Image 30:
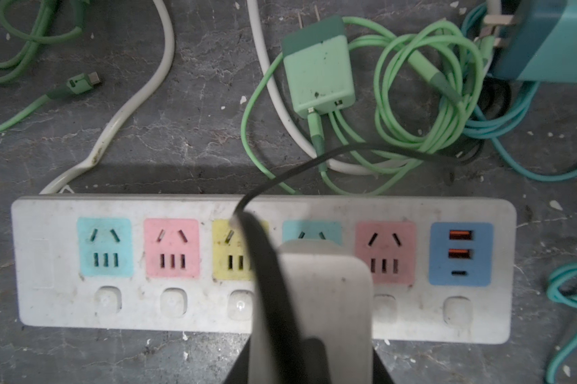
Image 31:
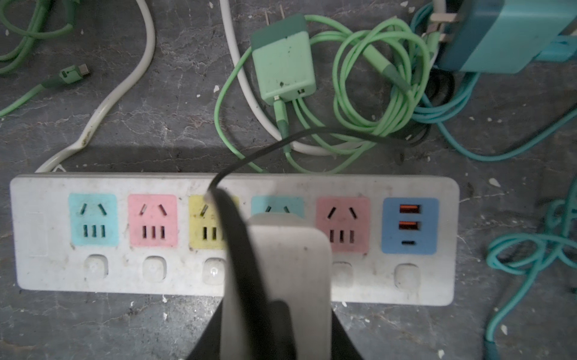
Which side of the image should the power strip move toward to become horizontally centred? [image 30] Right
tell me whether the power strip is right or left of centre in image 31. Left
